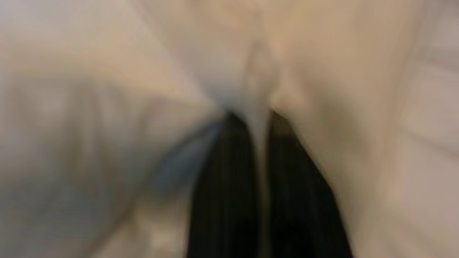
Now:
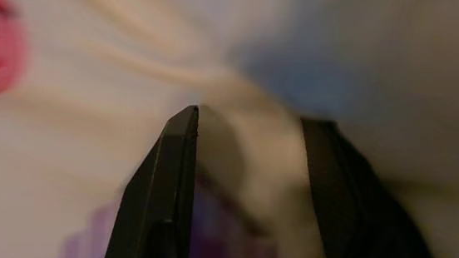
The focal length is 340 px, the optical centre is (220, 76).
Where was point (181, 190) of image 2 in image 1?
on the gripper
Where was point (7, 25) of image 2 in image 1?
out of view
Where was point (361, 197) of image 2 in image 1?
on the gripper
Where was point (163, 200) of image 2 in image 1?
on the gripper
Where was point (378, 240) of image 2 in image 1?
on the gripper
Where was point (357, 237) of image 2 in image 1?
on the gripper
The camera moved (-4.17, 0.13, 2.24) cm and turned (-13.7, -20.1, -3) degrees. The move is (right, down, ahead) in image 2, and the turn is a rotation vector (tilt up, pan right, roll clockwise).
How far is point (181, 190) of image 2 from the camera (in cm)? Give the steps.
In image 1: it moves with the camera, so can't triangulate
Depth ≈ 7.5 cm
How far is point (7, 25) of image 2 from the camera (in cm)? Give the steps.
In image 1: out of view, so can't triangulate
Depth ≈ 12.6 cm
